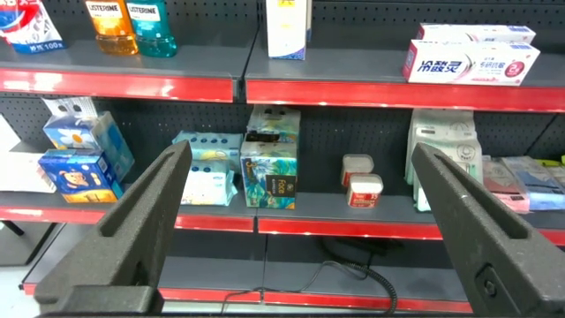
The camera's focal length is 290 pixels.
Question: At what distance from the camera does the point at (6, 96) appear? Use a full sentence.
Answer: The range from the camera to the point at (6, 96) is 0.820 m.

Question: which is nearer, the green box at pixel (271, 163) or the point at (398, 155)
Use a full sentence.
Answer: Between the green box at pixel (271, 163) and the point at (398, 155), the one that comes first in depth is the green box at pixel (271, 163).

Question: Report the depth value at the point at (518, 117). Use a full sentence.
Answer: The estimated depth of the point at (518, 117) from the camera is 0.862 m.

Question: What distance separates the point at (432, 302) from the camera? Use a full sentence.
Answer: Seen from the camera, the point at (432, 302) lies at a depth of 0.987 m.

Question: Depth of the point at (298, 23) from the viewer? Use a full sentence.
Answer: The distance from the camera to the point at (298, 23) is 0.511 m.

